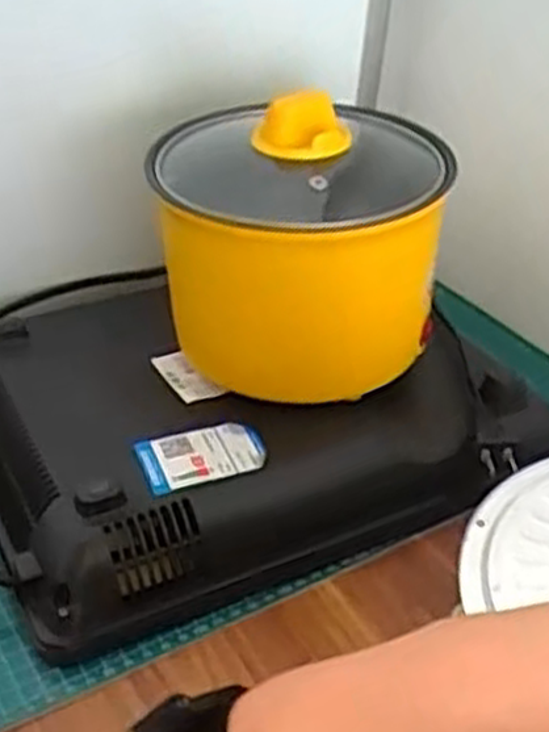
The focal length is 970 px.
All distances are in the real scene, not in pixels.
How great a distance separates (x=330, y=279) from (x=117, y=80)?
9.07 inches

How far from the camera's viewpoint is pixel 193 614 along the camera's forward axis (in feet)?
1.673

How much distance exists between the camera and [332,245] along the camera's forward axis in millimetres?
506

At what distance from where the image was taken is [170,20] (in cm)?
56.2

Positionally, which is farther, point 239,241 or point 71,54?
point 71,54

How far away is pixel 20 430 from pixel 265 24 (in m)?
0.304

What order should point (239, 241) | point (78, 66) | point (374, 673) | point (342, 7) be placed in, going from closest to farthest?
point (374, 673) < point (239, 241) < point (78, 66) < point (342, 7)

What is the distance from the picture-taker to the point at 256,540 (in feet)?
1.791

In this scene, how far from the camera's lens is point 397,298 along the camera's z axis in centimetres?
55.1

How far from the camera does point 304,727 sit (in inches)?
10.87

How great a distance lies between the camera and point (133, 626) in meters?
0.495

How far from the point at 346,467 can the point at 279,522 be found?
5.1 centimetres

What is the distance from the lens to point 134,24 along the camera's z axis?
55.9 cm

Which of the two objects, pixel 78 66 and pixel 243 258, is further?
pixel 78 66

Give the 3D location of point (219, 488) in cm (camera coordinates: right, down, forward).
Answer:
(-3.0, 6.7, 53.2)

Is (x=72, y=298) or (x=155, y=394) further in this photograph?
(x=72, y=298)

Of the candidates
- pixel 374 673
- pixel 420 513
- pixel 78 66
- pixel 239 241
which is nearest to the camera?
pixel 374 673

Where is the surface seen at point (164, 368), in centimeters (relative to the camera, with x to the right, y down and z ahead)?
(-7.0, 0.2, 63.0)

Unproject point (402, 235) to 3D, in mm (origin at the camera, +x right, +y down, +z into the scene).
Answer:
(69, -70, 520)

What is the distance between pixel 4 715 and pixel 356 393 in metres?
0.259

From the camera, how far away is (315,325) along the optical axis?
0.543 metres

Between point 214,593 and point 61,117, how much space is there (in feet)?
1.204

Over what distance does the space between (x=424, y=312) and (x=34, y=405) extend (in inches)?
10.23
